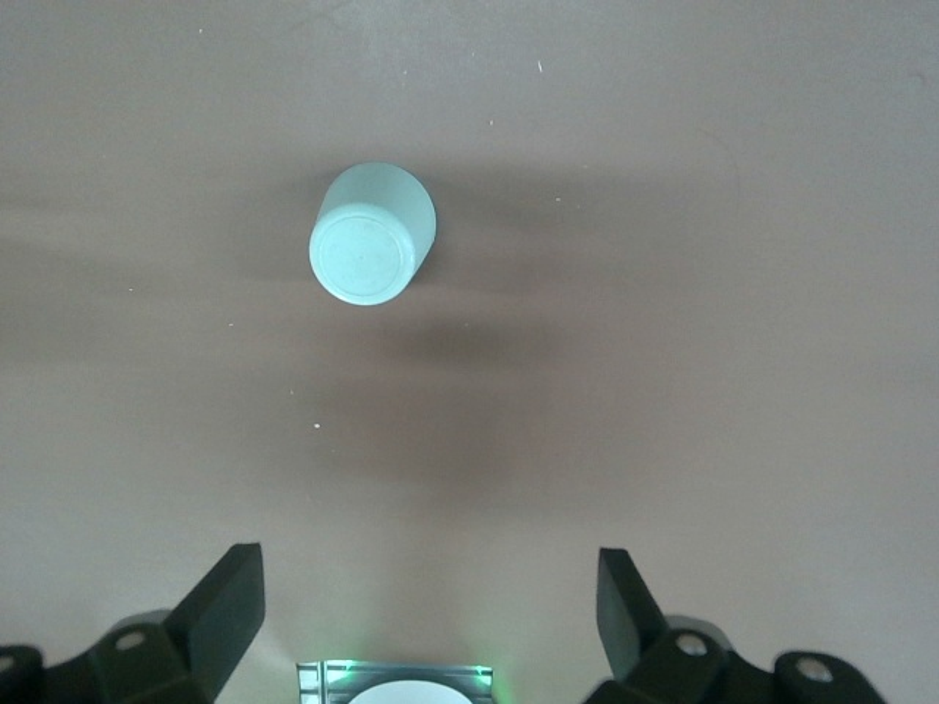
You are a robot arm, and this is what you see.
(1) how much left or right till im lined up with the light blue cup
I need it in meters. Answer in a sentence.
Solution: The lateral move that lines the hand up with the light blue cup is 0.038 metres to the left.
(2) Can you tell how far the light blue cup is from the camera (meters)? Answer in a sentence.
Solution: The light blue cup is at a depth of 0.291 metres.
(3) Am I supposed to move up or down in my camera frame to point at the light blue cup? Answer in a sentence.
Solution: As shown by the wrist cam, the gripper reaches the light blue cup in aim by moving up.
